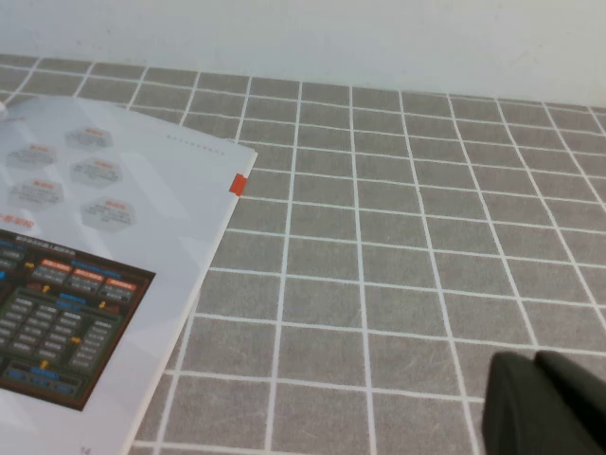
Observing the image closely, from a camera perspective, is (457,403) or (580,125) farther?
(580,125)

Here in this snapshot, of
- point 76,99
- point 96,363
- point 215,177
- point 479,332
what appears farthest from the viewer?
point 76,99

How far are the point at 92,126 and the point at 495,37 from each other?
34.5 centimetres

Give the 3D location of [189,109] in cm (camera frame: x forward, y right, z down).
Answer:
(47.5, -9.2, -10.7)

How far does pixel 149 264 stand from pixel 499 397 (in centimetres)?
25.4

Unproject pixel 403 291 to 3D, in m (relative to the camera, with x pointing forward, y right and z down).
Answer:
(0.339, 0.061, 0.030)

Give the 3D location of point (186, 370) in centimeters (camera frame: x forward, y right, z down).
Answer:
(27.8, -5.6, 6.3)

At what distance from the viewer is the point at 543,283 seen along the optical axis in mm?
358

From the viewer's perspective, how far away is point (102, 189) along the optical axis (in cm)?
37.8

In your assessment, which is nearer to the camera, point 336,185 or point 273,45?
point 336,185

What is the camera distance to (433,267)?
0.358 m

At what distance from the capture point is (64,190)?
1.223 feet

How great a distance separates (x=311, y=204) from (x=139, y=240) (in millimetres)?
117

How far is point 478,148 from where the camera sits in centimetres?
47.9

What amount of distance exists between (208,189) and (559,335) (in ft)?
0.774

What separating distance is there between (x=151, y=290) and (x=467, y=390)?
0.173 meters

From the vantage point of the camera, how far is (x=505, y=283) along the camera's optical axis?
13.95 inches

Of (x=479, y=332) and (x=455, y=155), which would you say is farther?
(x=455, y=155)

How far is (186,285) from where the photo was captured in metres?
0.320

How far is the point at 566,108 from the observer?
55.3 centimetres

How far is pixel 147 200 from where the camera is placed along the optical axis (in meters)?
0.375

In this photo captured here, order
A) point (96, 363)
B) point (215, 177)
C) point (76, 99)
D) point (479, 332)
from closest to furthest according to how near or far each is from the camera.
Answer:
point (96, 363), point (479, 332), point (215, 177), point (76, 99)

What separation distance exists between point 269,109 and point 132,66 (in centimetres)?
13.4
